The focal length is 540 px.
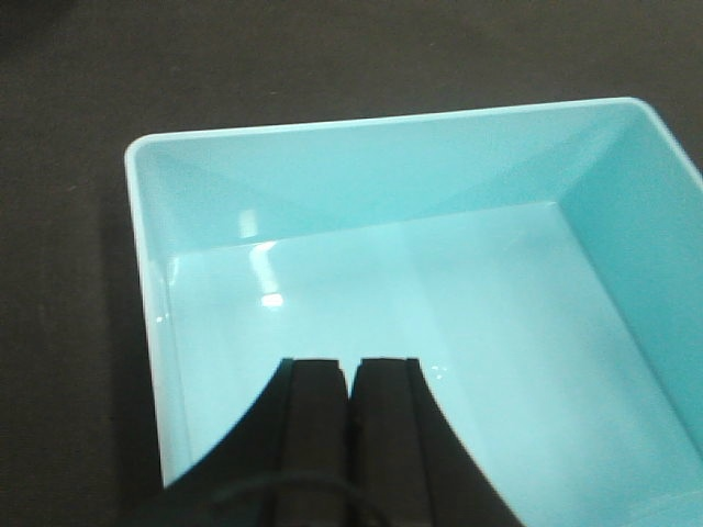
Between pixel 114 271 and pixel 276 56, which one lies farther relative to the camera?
pixel 276 56

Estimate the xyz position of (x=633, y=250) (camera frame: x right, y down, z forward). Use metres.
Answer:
(0.191, 0.008, 0.354)

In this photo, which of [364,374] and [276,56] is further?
[276,56]

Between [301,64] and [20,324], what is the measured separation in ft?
0.880

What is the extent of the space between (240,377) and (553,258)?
0.762 ft

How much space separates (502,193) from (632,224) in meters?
0.083

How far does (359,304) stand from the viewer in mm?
335

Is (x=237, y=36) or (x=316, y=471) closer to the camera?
(x=316, y=471)

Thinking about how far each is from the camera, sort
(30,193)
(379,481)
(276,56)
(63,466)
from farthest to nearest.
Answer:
(276,56) → (30,193) → (63,466) → (379,481)

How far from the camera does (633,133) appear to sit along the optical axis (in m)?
0.335

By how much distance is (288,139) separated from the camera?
0.276 metres

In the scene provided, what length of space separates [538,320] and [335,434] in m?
0.306

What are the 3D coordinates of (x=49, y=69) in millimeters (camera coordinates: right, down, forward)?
(-199, -117, 377)

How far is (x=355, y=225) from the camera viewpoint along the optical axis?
1.200 ft

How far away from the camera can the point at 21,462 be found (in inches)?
10.05

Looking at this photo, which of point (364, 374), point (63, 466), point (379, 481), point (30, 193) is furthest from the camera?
point (30, 193)

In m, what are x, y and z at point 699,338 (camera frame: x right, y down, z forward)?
(0.213, 0.059, 0.322)

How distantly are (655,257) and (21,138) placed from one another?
40.3 centimetres

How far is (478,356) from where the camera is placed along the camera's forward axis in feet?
1.100

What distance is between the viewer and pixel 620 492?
30.1 centimetres

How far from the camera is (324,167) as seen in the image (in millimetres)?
304

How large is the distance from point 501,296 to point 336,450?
302 mm

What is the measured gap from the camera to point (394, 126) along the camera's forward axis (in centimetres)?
28.9
